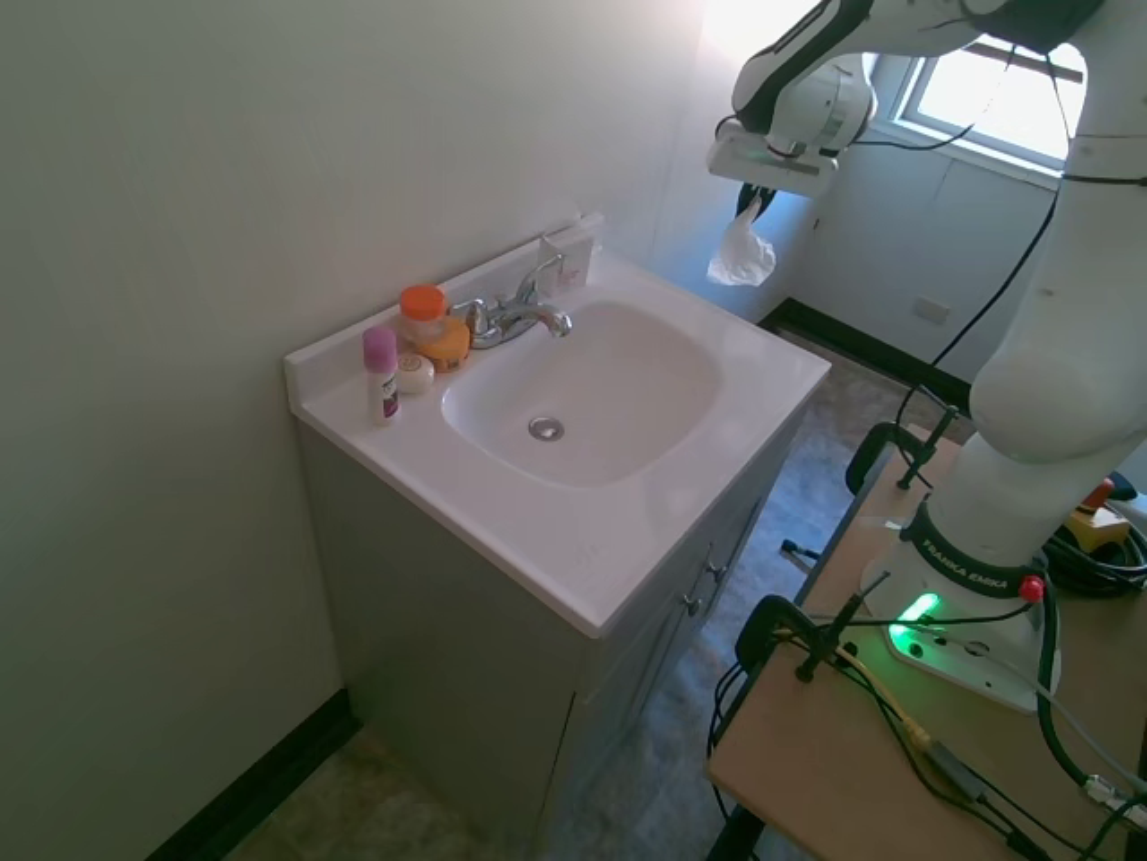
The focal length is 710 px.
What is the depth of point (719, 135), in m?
1.047
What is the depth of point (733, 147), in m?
1.053
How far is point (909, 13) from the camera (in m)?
0.692
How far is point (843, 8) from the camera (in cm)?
73.2
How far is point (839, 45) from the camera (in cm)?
75.6
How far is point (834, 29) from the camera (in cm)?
74.4
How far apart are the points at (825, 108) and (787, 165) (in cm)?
19.5
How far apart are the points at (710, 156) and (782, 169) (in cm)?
11.3
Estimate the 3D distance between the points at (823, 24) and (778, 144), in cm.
26.3
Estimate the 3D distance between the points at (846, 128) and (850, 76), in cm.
6.0
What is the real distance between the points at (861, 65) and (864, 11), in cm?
19.6
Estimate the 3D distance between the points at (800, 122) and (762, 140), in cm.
15.5
